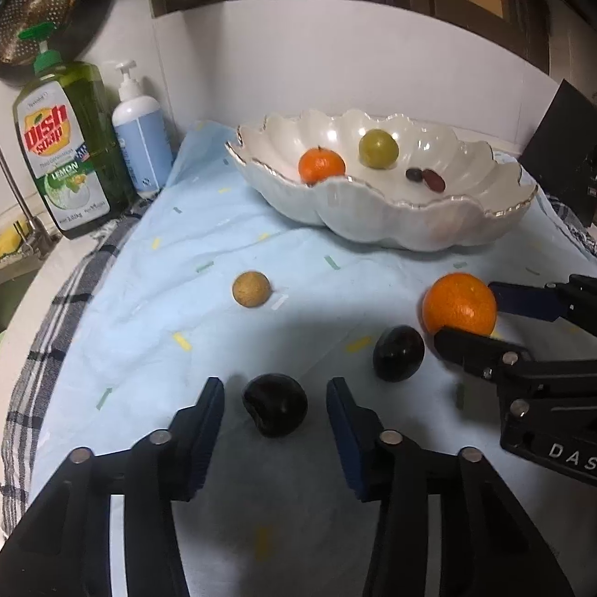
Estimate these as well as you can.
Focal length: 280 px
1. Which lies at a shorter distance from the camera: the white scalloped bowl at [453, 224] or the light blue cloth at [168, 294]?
the white scalloped bowl
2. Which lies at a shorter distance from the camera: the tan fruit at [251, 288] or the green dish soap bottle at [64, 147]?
the tan fruit
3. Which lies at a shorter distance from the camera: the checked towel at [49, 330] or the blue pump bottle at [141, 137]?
the checked towel
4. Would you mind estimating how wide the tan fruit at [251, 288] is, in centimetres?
2.3 cm
